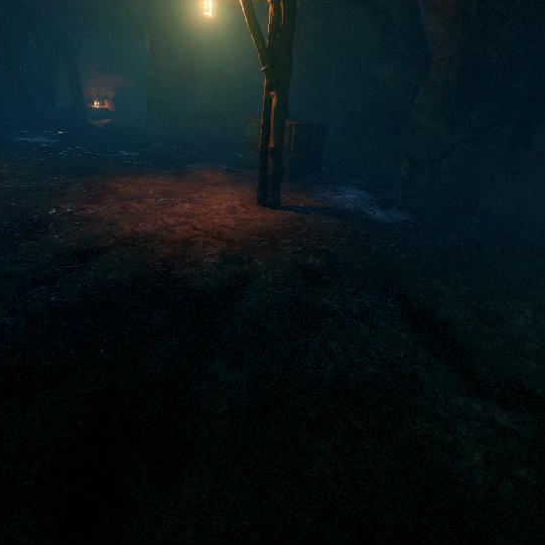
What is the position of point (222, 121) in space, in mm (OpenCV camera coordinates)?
(-2232, -6895, 14351)

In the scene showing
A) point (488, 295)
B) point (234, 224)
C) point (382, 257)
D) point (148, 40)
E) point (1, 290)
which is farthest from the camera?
point (148, 40)

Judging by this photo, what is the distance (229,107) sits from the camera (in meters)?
13.9

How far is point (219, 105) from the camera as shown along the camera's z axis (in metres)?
13.7

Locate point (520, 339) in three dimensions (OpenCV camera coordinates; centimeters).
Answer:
(307, 81, 378)

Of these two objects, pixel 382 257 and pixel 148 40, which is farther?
pixel 148 40

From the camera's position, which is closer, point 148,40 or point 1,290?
point 1,290

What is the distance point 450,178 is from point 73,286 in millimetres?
8236

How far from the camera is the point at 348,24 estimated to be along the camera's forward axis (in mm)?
10013

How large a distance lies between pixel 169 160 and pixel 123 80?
14.6 m

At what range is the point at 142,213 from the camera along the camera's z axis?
6394mm

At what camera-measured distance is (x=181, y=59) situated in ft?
43.2

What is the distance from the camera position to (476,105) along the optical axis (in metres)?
7.18

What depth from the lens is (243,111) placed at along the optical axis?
14.2m

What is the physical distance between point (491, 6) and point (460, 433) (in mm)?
7995

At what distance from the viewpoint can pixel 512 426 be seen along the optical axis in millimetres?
2685

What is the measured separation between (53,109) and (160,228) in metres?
15.8

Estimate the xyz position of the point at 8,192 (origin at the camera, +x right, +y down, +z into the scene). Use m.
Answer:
(-5.26, -1.63, 6.61)

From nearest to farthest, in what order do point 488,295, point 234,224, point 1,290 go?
point 1,290 → point 488,295 → point 234,224

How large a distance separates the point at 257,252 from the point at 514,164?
769cm

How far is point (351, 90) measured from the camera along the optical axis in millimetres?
11400

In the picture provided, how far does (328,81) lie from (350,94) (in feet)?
4.98

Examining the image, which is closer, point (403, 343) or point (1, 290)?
point (403, 343)
